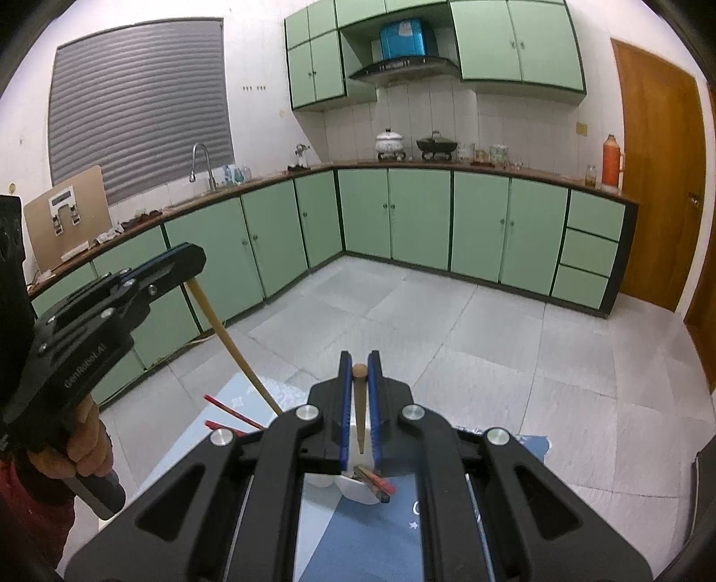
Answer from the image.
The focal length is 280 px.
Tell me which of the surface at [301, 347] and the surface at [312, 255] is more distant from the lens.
the surface at [312, 255]
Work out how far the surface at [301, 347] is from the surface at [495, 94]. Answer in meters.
around 2.18 m
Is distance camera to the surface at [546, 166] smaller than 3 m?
yes
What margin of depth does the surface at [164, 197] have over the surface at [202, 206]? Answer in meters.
around 0.21 m
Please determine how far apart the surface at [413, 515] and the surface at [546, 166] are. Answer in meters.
around 2.15 m
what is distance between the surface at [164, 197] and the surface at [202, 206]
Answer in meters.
around 0.59 m
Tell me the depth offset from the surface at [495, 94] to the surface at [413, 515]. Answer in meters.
around -1.16 m
